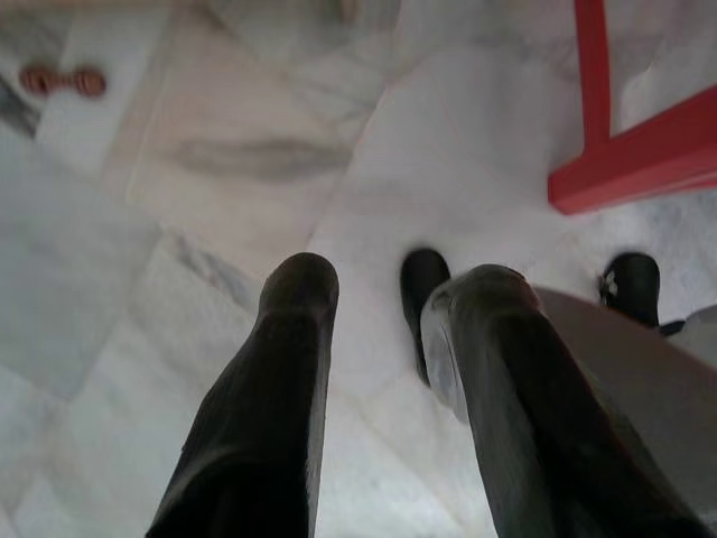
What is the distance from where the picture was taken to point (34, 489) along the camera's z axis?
2.322 ft

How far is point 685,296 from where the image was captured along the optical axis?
0.622 m

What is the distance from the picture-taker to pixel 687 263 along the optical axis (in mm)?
618

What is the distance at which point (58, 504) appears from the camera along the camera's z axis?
0.708 metres

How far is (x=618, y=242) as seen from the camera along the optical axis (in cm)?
61.9

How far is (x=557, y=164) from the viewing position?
61.3 cm

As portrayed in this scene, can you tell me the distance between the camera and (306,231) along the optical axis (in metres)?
0.642

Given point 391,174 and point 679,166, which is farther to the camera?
point 391,174

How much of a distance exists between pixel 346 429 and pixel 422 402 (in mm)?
116

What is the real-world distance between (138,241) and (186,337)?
155 millimetres

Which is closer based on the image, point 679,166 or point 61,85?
point 679,166

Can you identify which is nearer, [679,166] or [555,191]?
[679,166]

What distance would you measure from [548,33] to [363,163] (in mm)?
299

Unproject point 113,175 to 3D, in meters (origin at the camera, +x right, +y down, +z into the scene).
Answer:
(-0.354, -0.136, 0.651)

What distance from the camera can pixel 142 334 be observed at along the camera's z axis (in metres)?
0.670

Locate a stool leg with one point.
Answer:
(627, 157)

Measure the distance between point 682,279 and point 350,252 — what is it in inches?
17.98

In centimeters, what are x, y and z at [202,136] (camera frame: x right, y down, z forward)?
(-22.3, -18.8, 63.9)
